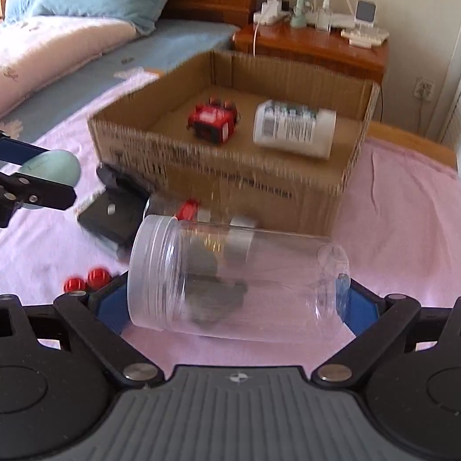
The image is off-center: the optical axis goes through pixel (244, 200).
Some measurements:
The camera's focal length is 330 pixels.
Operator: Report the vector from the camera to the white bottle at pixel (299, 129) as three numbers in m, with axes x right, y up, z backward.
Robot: (0.061, 0.072, -0.325)
